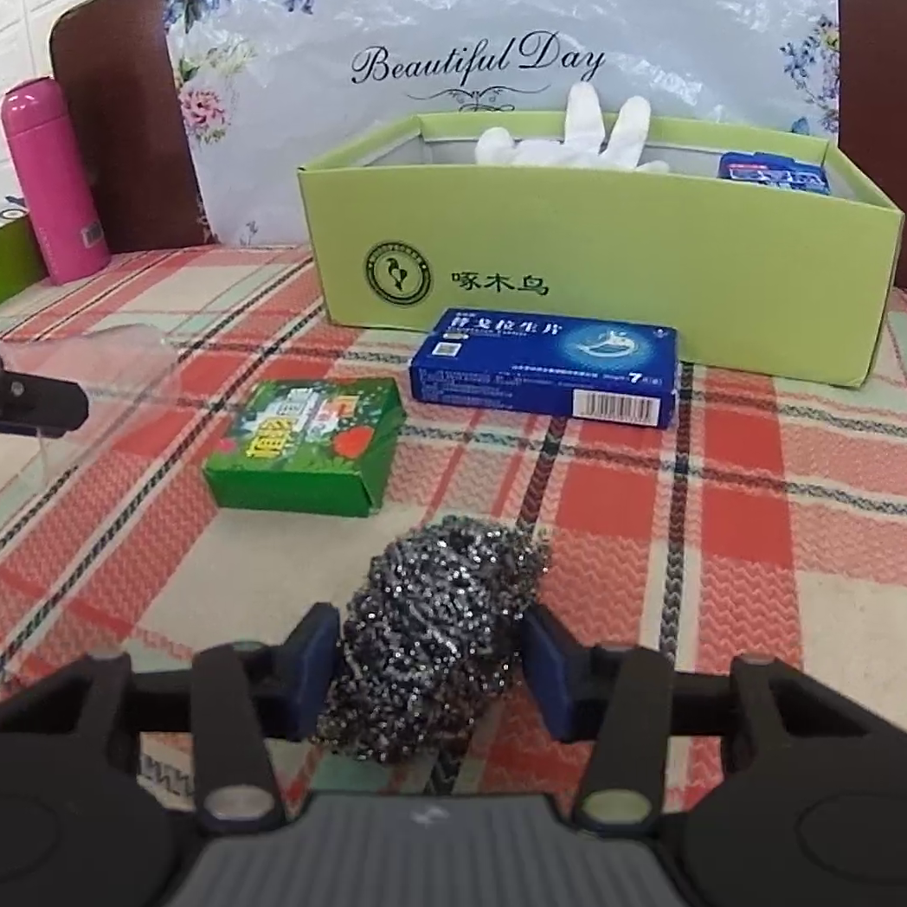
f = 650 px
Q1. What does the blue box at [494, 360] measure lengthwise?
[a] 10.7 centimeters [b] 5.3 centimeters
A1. [a]

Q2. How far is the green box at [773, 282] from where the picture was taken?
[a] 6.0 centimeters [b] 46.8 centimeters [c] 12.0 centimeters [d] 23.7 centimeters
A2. [d]

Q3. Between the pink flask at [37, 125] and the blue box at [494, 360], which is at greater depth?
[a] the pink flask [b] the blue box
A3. [a]

